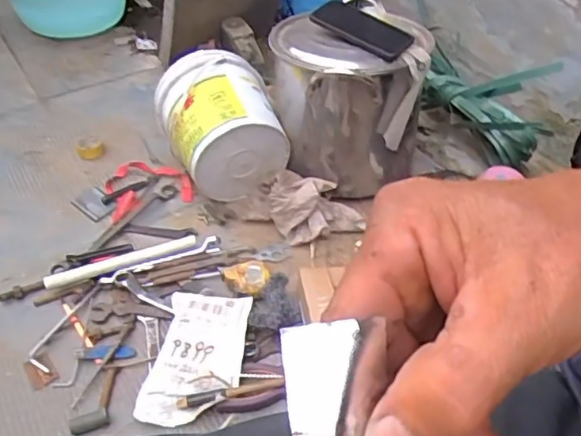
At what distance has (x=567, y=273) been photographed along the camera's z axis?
0.504ft

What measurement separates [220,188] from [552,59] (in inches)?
25.25

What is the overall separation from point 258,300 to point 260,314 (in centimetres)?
2.5

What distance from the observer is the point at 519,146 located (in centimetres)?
101.5

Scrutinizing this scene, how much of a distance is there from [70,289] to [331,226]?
16.39 inches

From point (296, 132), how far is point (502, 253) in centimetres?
88.2

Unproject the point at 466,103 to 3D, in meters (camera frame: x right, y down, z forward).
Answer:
(0.341, -0.222, 1.104)

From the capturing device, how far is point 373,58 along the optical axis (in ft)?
2.937

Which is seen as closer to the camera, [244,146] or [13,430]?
[13,430]

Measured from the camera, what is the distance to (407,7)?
1.327 meters

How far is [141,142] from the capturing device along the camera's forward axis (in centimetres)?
114.8

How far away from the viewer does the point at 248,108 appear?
37.23 inches

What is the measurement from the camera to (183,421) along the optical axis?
0.735 meters

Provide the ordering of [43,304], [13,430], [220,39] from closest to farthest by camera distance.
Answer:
[13,430] → [43,304] → [220,39]

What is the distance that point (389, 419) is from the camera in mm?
159

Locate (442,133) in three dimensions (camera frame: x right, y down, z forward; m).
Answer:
(0.338, -0.187, 1.266)

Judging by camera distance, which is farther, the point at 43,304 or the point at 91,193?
the point at 91,193

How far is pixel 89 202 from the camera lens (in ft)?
3.362

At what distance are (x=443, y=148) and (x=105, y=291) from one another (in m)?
0.715

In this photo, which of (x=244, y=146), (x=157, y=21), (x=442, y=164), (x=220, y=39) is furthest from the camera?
(x=157, y=21)

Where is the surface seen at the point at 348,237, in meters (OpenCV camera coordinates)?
(0.099, 0.033, 0.977)

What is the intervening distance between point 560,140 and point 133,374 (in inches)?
34.31

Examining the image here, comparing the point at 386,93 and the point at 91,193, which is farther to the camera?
the point at 91,193
